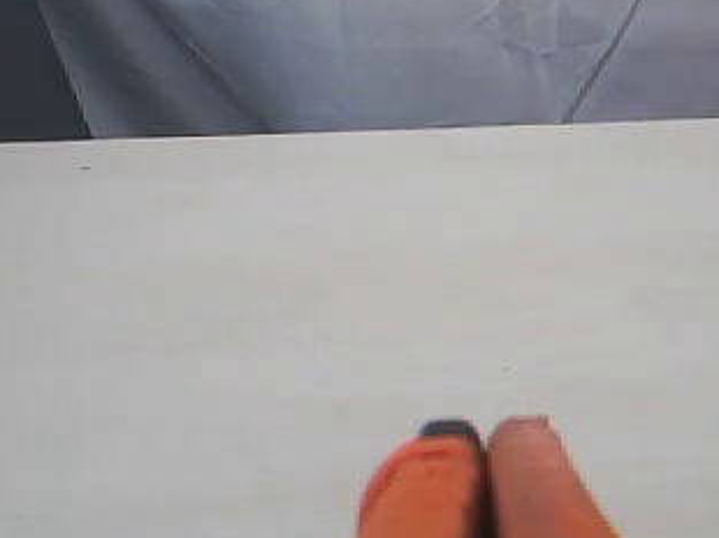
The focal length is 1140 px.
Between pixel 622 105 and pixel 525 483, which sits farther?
pixel 622 105

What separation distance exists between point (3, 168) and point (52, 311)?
0.173m

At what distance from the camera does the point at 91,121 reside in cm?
106.0

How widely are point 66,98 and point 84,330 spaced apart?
58.1 centimetres

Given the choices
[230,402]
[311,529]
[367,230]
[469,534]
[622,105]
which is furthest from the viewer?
[622,105]

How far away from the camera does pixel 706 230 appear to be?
0.572 meters

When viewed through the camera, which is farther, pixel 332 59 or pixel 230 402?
pixel 332 59

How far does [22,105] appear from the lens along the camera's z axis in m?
1.079

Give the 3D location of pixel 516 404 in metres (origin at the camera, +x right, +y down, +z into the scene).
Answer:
(0.063, 0.054, 0.457)

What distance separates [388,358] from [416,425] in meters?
0.047

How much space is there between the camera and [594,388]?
0.462m

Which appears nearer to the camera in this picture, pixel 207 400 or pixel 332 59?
pixel 207 400

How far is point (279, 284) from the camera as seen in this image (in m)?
0.551

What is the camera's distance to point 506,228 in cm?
58.7

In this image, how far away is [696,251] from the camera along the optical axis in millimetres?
554

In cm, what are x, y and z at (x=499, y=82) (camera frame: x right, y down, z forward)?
(10.6, -14.1, 85.1)

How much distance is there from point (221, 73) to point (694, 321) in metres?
0.526

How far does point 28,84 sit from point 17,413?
25.43 inches

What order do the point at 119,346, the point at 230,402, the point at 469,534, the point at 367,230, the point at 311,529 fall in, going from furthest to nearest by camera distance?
the point at 367,230, the point at 119,346, the point at 230,402, the point at 311,529, the point at 469,534

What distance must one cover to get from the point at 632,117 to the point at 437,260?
35.9cm

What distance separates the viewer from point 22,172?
2.231 feet

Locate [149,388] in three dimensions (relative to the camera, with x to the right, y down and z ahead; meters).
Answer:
(-0.085, 0.049, 0.486)

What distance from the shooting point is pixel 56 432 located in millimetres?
467
